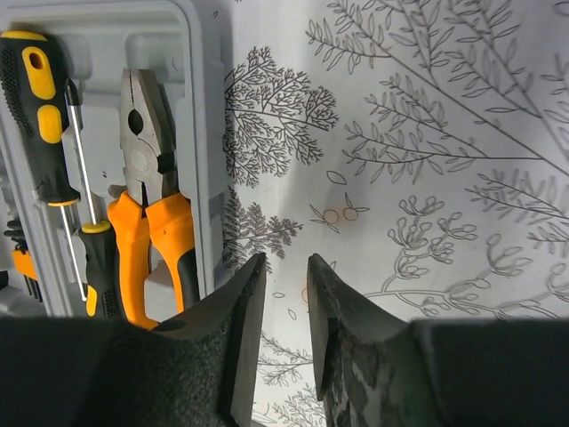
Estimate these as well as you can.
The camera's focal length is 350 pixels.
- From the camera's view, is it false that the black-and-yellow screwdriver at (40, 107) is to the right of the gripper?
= yes
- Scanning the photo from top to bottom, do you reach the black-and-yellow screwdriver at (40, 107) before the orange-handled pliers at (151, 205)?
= yes
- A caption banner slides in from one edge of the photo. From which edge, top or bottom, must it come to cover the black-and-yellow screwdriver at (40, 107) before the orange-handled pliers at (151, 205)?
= top
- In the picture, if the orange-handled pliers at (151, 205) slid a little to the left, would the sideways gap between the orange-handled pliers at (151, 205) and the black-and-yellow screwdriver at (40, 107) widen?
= no
